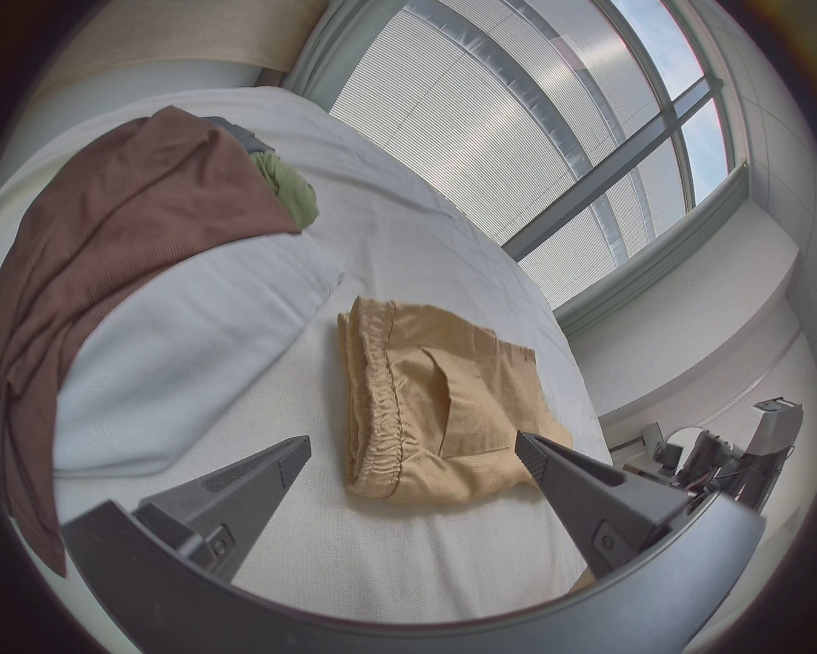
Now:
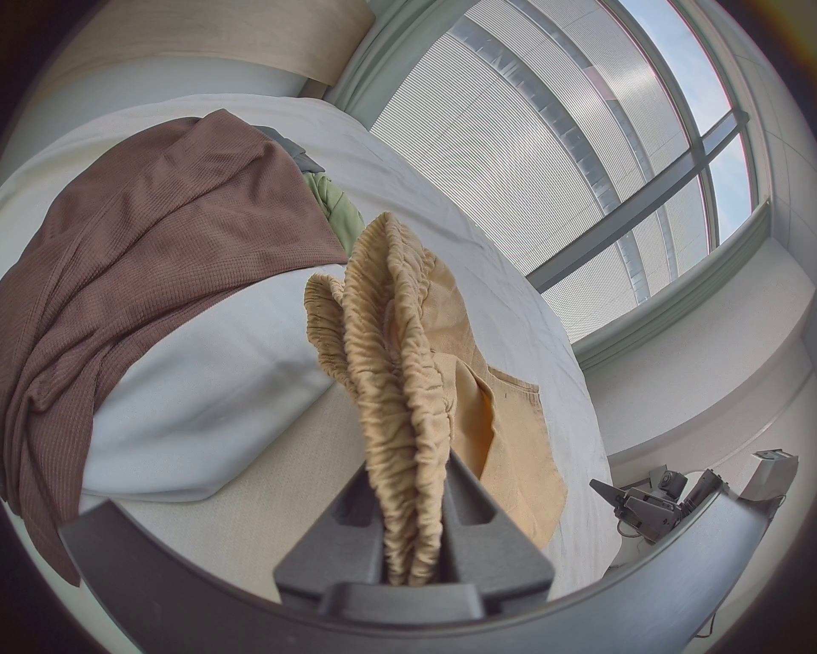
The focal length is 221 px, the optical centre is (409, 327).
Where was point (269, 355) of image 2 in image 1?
[213, 320]
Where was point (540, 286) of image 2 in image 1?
[516, 255]
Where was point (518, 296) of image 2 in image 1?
[493, 265]
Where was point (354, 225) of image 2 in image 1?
[304, 196]
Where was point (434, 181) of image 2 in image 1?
[400, 157]
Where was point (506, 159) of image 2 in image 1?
[472, 129]
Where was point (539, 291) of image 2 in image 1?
[515, 260]
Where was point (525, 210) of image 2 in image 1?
[495, 180]
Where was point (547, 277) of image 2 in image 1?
[523, 246]
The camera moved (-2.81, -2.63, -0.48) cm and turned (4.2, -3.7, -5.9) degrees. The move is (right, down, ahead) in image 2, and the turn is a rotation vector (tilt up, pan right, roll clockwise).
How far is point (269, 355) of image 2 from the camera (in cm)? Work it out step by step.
In image 1: (213, 320)
Lens distortion: too large to triangulate
Depth by eye ≈ 12.7 cm
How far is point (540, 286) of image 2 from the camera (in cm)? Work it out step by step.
In image 1: (516, 255)
Lens distortion: too large to triangulate
Depth by eye ≈ 130.1 cm
